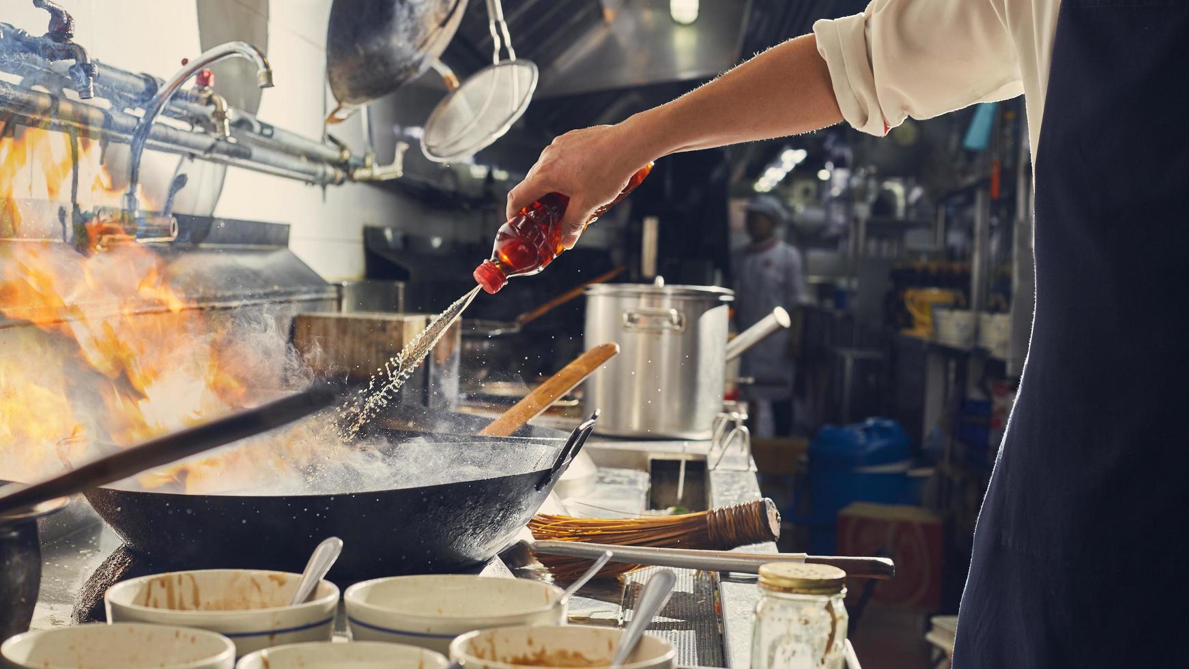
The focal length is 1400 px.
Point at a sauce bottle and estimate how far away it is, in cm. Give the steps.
Pixel: (535, 237)
Endpoints: (476, 279), (650, 163)
Size in the image = √((650 − 476)² + (279 − 163)²) = 209 px
Real size ≈ 20.1 cm
Depth = focal length × real size ÷ size in the image = 1400 × 20.1 ÷ 209 = 134.6 cm
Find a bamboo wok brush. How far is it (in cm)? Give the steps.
Pixel: (656, 534)
Endpoints: (535, 538), (778, 522)
Size in the image = √((778 − 535)² + (538 − 522)²) = 244 px
Real size ≈ 24.7 cm
Depth = focal length × real size ÷ size in the image = 1400 × 24.7 ÷ 244 = 141.7 cm
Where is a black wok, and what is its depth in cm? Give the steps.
Pixel: (354, 517)
Endpoints: (126, 542), (551, 489)
Size in the image = √((551 − 126)² + (542 − 489)²) = 428 px
Real size ≈ 36.4 cm
Depth = focal length × real size ÷ size in the image = 1400 × 36.4 ÷ 428 = 119.1 cm
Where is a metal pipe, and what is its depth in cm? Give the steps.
Pixel: (173, 89)
Endpoints: (124, 201), (245, 41)
Size in the image = √((245 − 124)² + (201 − 41)²) = 201 px
Real size ≈ 25.2 cm
Depth = focal length × real size ÷ size in the image = 1400 × 25.2 ÷ 201 = 175.5 cm
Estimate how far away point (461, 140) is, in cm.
265.3
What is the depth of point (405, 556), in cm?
121.6
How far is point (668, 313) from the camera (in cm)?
230.5
